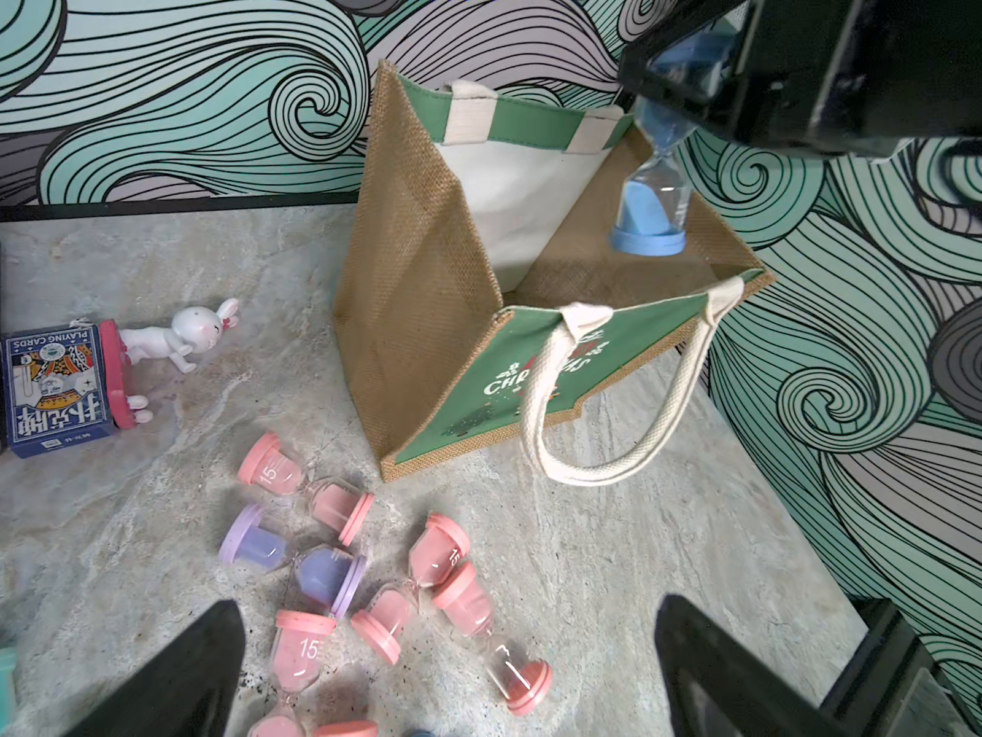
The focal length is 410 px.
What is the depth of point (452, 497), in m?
0.402
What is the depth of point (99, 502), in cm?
30.6
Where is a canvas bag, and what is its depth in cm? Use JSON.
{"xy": [458, 357], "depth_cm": 24.0}
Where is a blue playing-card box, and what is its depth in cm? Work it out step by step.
Location: (53, 370)
Opposite edges: (43, 329), (63, 447)
Size in the image = sqrt((63 - 43)^2 + (447 - 329)^2) = 120 px
Real size ≈ 9.4 cm
Depth = focal length * real size / size in the image = 410 * 9.4 / 120 = 32.1 cm
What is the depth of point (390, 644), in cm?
29.6
